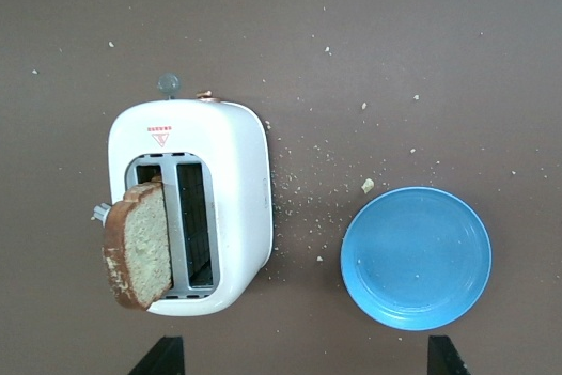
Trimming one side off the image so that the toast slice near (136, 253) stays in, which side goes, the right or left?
right
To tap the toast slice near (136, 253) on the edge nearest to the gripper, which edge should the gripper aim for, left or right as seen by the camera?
right
